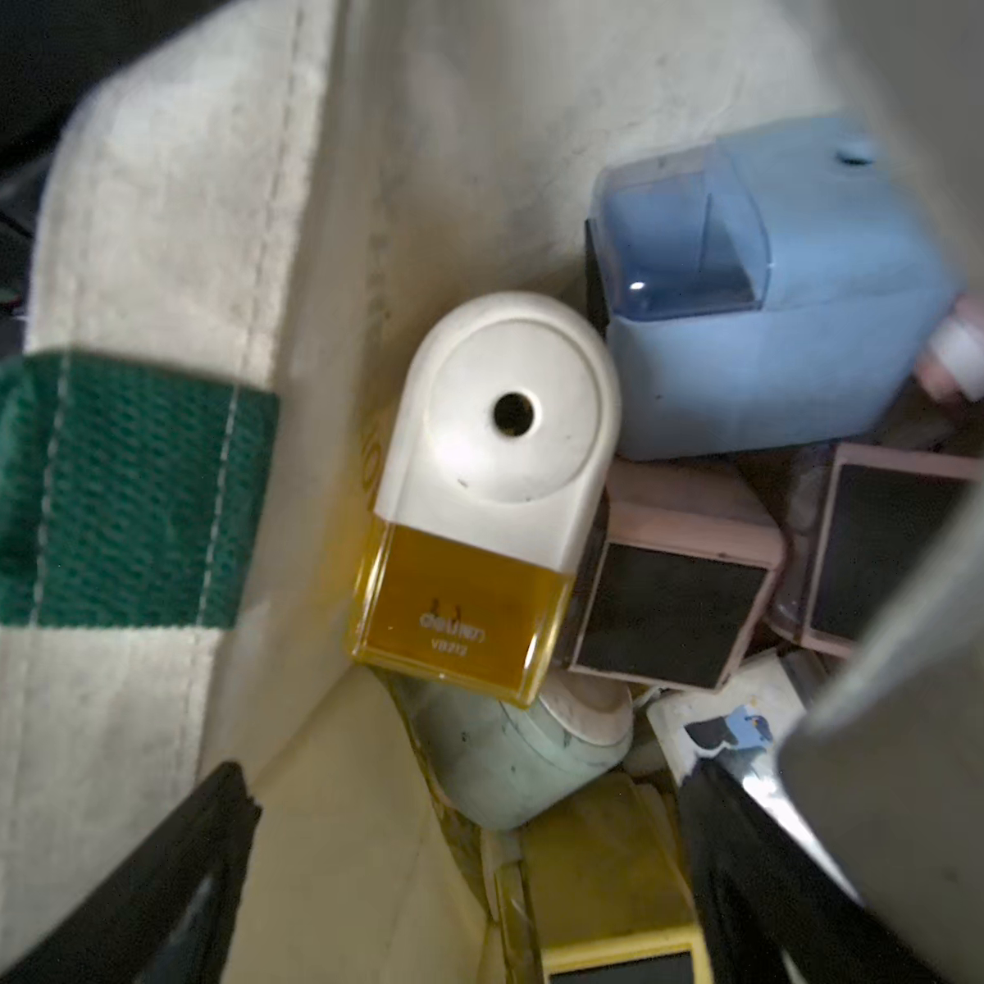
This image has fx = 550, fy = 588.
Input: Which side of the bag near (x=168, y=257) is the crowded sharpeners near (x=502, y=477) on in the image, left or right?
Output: Right
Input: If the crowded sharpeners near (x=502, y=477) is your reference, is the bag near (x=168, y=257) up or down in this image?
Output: Up
